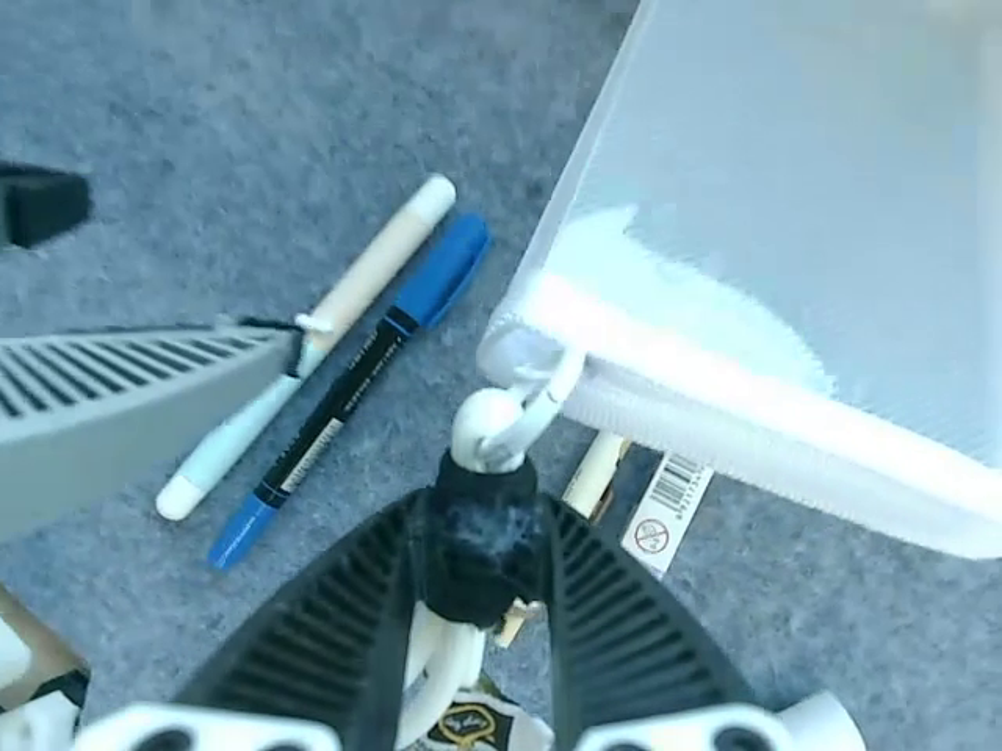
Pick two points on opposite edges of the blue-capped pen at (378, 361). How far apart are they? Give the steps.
Real span ≈ 13.9 cm
Opposite edges: (222, 568), (483, 222)
Span in the image = √((483 − 222)² + (568 − 222)²) = 433 px
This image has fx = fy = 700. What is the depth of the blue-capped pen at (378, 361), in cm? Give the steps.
Distance from the camera = focal length × real span / span in the image = 700 × 13.9 / 433 = 22.5 cm
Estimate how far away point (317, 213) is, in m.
0.25
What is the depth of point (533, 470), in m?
0.12
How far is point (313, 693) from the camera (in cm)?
8.2
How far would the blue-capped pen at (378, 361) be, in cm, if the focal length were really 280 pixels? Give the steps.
Distance from the camera = focal length × real span / span in the image = 280 × 13.9 / 433 = 9.0 cm
